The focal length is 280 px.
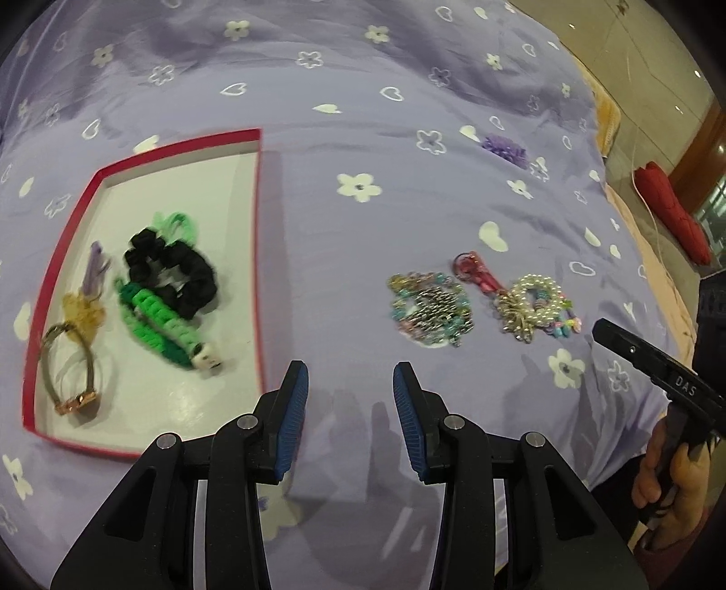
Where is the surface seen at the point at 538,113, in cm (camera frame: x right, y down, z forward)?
(43.5, -42.7, 42.9)

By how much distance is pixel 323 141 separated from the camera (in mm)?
278

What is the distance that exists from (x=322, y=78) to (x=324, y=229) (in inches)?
12.00

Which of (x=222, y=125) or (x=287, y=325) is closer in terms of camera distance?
(x=287, y=325)

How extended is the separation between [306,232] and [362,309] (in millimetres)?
79

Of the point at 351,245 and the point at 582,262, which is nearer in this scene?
the point at 351,245

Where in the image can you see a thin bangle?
[68, 372]

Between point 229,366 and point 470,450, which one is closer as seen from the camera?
point 470,450

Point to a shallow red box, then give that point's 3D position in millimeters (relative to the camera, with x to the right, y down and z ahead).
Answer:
(231, 257), at (-89, -31, 194)

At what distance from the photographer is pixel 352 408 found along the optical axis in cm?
15.3

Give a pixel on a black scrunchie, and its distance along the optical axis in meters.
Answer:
(182, 272), 0.165 meters

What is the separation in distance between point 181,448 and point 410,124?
410mm

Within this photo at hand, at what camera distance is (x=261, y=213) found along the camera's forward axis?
22.0 centimetres

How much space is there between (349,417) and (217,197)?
0.21 meters

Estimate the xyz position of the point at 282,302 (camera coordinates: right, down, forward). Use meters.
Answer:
(-0.045, 0.003, 0.182)

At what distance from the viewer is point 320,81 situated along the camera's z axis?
1.080 ft

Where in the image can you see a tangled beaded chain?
(431,309)

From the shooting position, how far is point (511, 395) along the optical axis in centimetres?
16.8

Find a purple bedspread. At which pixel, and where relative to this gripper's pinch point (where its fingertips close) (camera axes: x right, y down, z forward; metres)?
(363, 282), offset (0.010, -0.047, 0.073)

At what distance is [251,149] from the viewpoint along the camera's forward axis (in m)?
0.25

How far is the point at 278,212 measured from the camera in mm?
223

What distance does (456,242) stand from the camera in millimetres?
244

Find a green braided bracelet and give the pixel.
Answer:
(159, 318)
